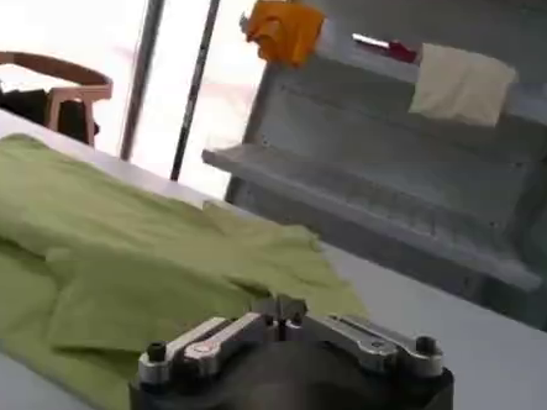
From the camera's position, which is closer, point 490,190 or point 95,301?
point 95,301

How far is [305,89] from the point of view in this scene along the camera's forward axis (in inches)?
54.64

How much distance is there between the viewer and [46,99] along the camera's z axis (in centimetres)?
151.1

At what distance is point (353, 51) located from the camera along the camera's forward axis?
1.028 metres

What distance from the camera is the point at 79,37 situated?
1.961 m

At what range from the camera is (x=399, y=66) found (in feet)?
3.231

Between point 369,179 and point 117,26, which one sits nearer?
point 369,179

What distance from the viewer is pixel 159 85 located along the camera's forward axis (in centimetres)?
183.3

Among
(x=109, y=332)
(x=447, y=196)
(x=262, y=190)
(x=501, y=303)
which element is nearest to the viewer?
(x=109, y=332)

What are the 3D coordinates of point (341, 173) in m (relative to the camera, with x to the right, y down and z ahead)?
(0.222, -0.102, 1.354)

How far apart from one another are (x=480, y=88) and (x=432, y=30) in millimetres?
451

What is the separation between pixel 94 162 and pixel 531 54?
1.231 m

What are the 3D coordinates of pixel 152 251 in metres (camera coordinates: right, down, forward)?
(-0.111, 0.043, 0.373)

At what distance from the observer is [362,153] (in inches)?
53.67

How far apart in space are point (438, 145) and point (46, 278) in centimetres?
122.8

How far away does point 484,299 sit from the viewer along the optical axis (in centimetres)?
126.4

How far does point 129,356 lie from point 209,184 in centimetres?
155.9

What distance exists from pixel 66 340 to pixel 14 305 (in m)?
0.047

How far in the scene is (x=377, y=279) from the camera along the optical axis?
1.541 feet

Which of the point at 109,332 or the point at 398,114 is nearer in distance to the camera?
the point at 109,332

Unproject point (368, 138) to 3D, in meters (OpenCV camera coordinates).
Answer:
(0.310, -0.214, 1.350)

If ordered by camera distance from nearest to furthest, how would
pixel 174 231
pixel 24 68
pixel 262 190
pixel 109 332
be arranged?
pixel 109 332, pixel 174 231, pixel 262 190, pixel 24 68

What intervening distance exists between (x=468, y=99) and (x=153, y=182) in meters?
0.724
